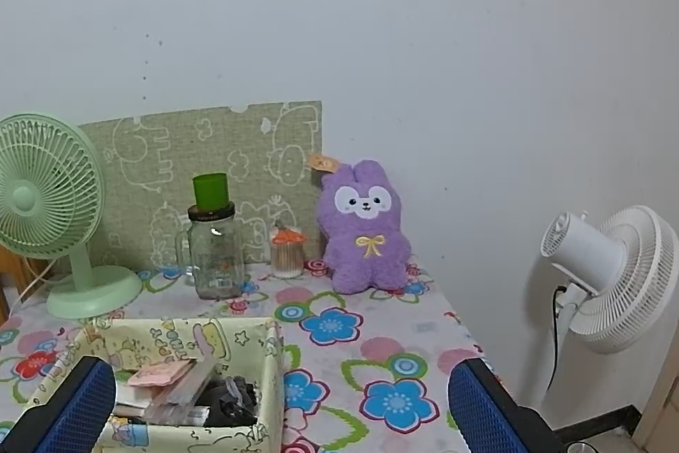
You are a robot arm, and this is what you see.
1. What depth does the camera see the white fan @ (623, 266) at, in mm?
roughly 585 millimetres
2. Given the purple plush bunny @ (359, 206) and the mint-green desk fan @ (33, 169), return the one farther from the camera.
the purple plush bunny
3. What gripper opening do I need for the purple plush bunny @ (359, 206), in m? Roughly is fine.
roughly 0.12 metres
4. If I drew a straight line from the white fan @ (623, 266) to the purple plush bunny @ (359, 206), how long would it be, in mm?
roughly 502 millimetres
